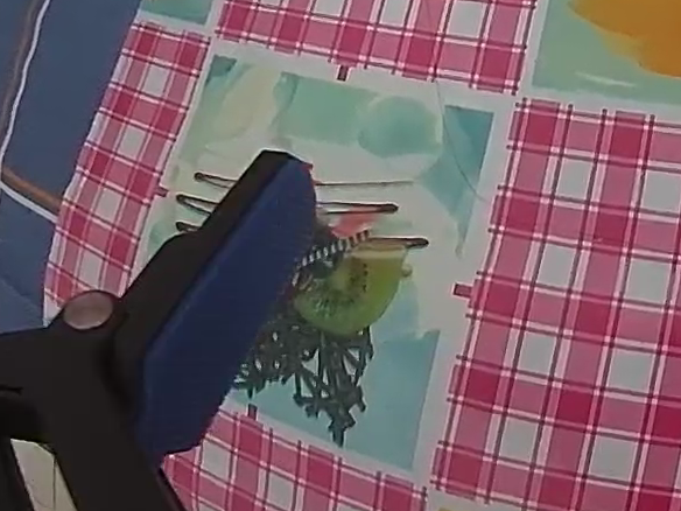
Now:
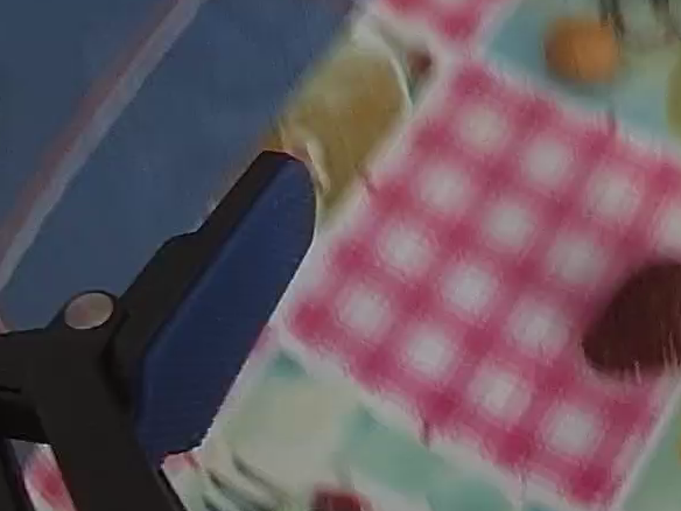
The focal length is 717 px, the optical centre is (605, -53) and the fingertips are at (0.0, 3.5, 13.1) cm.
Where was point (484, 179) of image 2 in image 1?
out of view
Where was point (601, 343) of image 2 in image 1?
out of view
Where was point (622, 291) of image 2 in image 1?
out of view
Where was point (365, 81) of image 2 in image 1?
out of view
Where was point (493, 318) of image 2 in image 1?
out of view
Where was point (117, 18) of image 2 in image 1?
out of view
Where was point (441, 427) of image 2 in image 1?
[353, 59]
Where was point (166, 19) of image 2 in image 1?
out of view
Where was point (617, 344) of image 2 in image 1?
out of view
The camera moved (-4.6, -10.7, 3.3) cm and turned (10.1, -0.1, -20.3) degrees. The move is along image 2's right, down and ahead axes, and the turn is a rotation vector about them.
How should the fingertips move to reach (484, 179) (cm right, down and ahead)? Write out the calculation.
Same point in image 1: out of view, so can't triangulate
Depth ≈ 23.9 cm
Right of the camera ≈ -4.2 cm
Down from the camera ≈ 8.1 cm
From the fingertips = (right, down, depth) - fingertips = (-4.2, 8.1, 23.9) - (0.0, 3.5, 13.1) = (-4.2, 4.6, 10.8) cm
Between the fingers? no
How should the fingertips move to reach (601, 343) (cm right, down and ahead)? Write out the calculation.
Same point in image 1: out of view, so can't triangulate
Depth ≈ 19.1 cm
Right of the camera ≈ -0.1 cm
Down from the camera ≈ 11.8 cm
From the fingertips = (right, down, depth) - fingertips = (-0.1, 11.8, 19.1) - (0.0, 3.5, 13.1) = (-0.1, 8.3, 6.0) cm
Between the fingers? no
